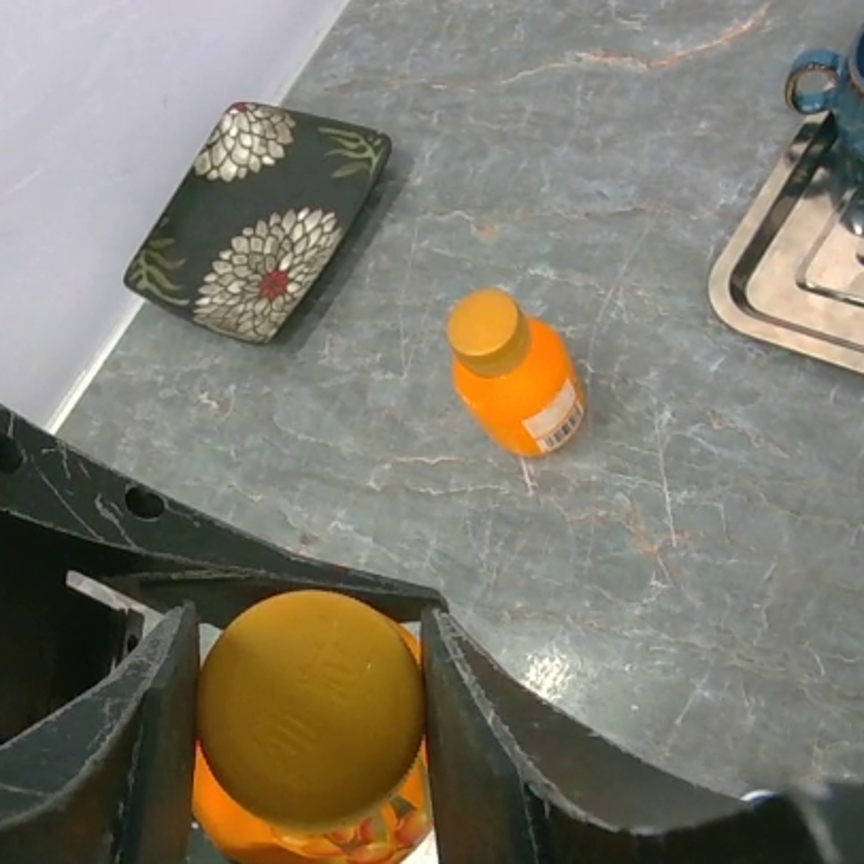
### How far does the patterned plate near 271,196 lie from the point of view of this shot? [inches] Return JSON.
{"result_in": 26.9}

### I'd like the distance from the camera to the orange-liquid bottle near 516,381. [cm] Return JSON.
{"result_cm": 44.2}

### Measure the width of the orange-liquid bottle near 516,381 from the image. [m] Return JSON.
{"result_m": 0.061}

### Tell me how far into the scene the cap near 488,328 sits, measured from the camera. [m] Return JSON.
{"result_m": 0.424}

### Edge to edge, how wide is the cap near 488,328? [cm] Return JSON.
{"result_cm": 3.9}

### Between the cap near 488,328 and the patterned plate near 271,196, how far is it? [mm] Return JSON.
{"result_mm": 332}

